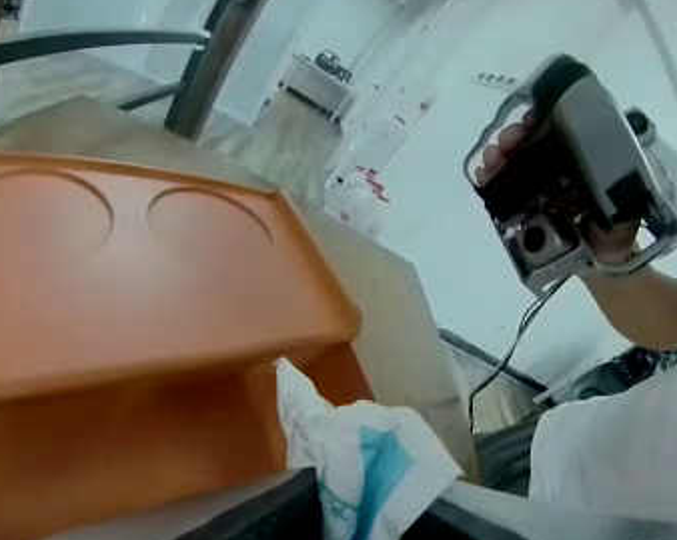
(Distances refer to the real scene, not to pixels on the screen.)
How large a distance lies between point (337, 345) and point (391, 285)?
255 millimetres

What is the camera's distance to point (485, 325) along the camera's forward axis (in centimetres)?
208.4

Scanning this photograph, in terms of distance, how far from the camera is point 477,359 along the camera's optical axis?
219.2cm

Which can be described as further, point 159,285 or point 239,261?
point 239,261

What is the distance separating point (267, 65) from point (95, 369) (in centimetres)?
362.2

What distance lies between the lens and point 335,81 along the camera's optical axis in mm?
5682

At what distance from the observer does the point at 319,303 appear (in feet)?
0.598

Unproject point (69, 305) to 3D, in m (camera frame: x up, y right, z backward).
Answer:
(-0.010, -0.110, -0.100)

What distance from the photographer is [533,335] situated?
7.122 feet

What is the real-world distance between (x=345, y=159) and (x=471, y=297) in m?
1.594

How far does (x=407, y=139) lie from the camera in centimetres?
260.4

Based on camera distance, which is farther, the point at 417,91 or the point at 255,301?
the point at 417,91

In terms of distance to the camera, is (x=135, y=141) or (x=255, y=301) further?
(x=135, y=141)

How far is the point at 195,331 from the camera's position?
0.126 metres

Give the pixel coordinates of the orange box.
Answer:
[83,417]

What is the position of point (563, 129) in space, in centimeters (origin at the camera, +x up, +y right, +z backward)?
(5.9, 8.7, -10.1)

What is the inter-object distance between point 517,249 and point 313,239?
133mm

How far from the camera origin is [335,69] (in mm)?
5853
